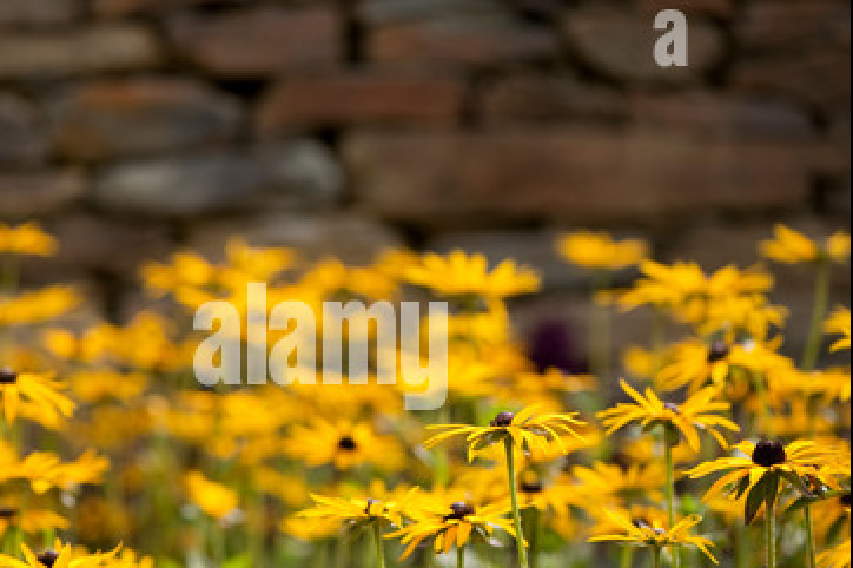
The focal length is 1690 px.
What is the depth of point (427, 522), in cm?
69.9
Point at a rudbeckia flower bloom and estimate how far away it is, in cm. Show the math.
Pixel: (512, 430)
Opposite edges: (422, 444), (580, 425)
Span in the image = √((580 − 422)² + (444 − 425)²) = 159 px
Actual span ≈ 6.6 cm
Distance = focal length × actual span ÷ span in the image = 1690 × 6.6 ÷ 159 = 70.2 cm
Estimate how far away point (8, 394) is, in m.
0.783
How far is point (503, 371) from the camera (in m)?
1.044
